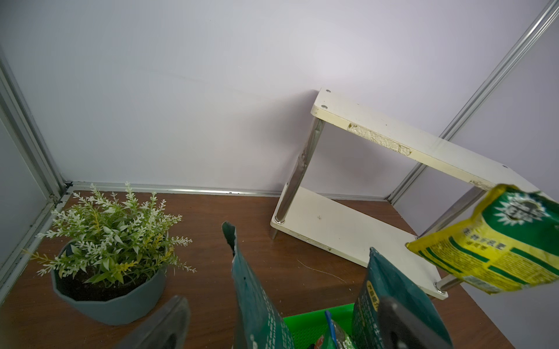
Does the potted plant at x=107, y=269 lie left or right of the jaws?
Left.
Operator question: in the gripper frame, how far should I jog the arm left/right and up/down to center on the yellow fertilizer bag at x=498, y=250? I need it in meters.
0.310 meters to the right; 0.110 meters down.
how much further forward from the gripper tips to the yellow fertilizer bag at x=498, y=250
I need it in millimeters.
149 millimeters.
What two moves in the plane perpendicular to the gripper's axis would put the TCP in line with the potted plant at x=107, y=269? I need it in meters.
0.207 meters to the left; 0.100 meters down.
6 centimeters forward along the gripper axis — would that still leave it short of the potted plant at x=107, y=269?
Yes.
